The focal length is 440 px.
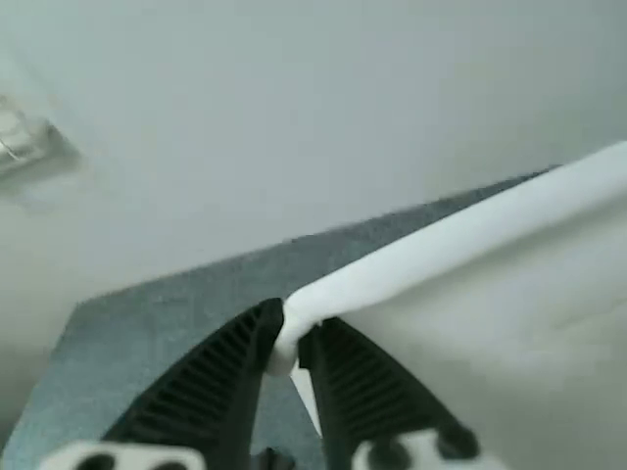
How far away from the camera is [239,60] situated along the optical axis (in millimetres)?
454

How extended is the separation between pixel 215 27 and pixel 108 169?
8.80 inches

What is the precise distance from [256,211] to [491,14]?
347mm

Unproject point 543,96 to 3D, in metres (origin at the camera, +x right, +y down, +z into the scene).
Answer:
(0.253, -0.153, 0.486)

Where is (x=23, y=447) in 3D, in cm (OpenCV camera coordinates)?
(-34.3, 25.1, 52.2)

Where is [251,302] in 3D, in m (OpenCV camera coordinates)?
(-0.078, 0.084, 0.563)

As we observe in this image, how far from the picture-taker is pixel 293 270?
577mm

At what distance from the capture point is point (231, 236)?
61.9 cm

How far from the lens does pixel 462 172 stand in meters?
0.55

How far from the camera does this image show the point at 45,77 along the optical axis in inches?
18.13

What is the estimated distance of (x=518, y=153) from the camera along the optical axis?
1.755 ft

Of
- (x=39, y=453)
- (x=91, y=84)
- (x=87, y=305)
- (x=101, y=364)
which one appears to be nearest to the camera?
(x=91, y=84)

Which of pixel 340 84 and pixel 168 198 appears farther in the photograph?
pixel 168 198

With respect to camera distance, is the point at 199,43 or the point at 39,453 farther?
the point at 39,453

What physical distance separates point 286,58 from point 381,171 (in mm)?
181

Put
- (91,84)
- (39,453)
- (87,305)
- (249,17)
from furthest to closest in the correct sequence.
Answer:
(87,305), (39,453), (91,84), (249,17)

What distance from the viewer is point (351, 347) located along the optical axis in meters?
0.11

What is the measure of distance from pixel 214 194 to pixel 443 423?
51.9cm

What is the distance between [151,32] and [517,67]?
0.37 metres

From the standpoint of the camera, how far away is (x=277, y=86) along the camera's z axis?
1.554 feet

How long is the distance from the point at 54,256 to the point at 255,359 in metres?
0.64

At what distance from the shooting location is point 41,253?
63.1cm

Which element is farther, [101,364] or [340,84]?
[101,364]
